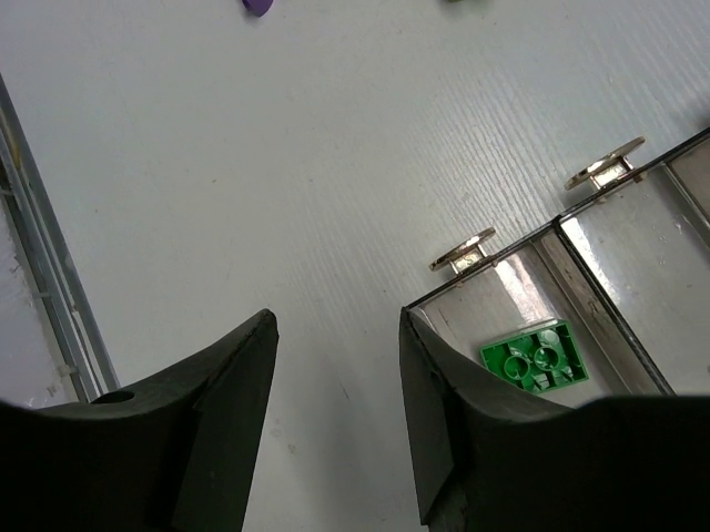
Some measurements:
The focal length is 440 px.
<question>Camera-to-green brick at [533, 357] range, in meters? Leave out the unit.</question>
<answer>0.229</answer>
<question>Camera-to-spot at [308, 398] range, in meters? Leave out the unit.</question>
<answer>0.283</answer>
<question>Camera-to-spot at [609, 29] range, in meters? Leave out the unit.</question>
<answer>0.248</answer>
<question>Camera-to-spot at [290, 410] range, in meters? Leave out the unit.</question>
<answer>0.286</answer>
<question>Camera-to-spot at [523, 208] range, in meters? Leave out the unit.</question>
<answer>0.255</answer>
